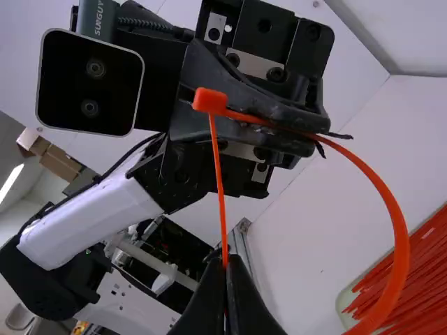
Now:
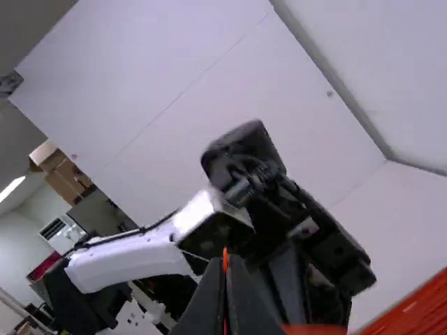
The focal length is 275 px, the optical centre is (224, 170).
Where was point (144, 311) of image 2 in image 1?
[158, 274]
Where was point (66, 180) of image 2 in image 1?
[59, 160]
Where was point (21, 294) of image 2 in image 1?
hidden
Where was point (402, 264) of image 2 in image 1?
[417, 188]
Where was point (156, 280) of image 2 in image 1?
[167, 241]
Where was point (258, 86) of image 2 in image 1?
hidden
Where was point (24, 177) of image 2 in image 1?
[22, 165]
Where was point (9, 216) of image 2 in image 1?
[19, 204]
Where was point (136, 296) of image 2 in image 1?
[146, 261]
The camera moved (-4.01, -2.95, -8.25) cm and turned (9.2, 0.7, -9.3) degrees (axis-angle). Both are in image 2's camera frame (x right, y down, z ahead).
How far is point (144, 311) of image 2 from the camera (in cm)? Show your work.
In image 1: (158, 274)
Lens distortion: small
Without the rotation = (158, 274) rotated by (-9.2, -0.7, 9.3) degrees = (128, 315)
Shift in x = 128 - 144 = -16 px
Pixels from centre = 128 - 224 = -96 px
Depth = (focal length * move right - pixels from centre * move ahead) / shift = (275 * (-4.01) - (-96) * (-8.25)) / (-16) = (-1102.75 - 792) / (-16) = -1894.75 / (-16) = 118.4 cm
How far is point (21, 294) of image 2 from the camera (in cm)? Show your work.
In image 1: hidden, so can't triangulate
Depth ~ 387.6 cm
